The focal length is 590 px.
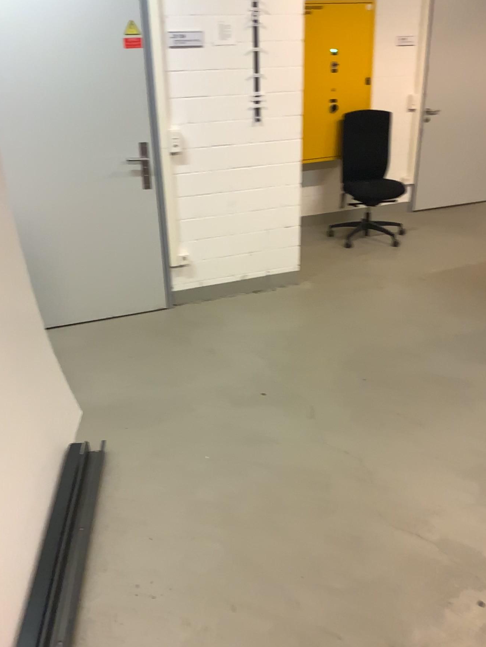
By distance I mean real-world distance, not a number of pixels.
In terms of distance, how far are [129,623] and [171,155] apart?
2765 mm

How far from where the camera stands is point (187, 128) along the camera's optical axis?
3687 millimetres

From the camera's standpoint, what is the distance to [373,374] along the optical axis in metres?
3.11

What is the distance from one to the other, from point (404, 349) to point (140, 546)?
196cm

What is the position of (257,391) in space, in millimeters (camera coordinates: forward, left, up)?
(2995, -73, -345)

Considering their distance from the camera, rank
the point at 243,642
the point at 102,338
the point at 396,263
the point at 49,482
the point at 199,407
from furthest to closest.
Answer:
the point at 396,263, the point at 102,338, the point at 199,407, the point at 49,482, the point at 243,642

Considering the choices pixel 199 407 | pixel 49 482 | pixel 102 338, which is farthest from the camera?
pixel 102 338

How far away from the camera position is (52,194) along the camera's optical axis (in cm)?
351

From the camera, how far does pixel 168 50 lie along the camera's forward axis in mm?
3469

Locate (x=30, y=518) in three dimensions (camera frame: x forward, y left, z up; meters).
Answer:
(1.99, 0.73, -0.67)

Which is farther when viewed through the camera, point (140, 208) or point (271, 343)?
point (140, 208)

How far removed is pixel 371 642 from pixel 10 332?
1634 mm

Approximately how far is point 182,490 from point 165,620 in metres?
0.60

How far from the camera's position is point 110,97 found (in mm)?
3437

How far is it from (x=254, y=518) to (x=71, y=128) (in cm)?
248

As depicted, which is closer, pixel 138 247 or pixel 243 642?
pixel 243 642

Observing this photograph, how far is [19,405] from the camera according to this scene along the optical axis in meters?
2.18

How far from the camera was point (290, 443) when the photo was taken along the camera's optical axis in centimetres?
258

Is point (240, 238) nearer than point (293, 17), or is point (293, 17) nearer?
point (293, 17)

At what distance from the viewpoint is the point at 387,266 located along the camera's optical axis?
4.76m

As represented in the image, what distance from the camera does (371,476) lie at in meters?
2.35

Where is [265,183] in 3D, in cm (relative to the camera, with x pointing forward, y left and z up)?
(403, -16, 96)

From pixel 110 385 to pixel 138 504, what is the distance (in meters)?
0.96
